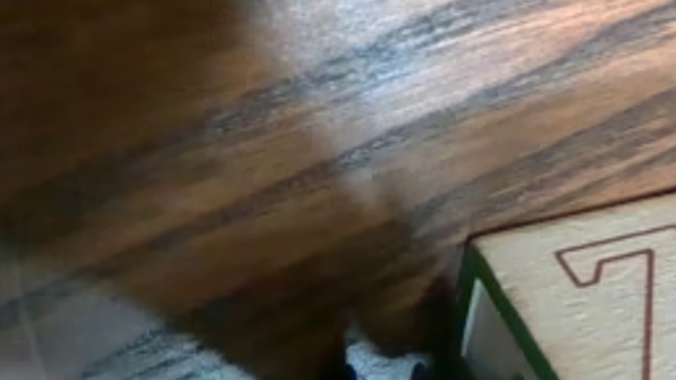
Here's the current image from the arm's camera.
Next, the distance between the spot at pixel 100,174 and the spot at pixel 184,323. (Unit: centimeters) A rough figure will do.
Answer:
~2cm
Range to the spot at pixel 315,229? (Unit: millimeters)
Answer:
~79mm
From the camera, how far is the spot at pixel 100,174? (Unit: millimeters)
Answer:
~67mm
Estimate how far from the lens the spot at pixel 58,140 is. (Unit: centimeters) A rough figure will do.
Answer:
~6cm
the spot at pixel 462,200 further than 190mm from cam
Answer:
no
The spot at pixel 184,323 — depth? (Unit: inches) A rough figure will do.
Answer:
~3in
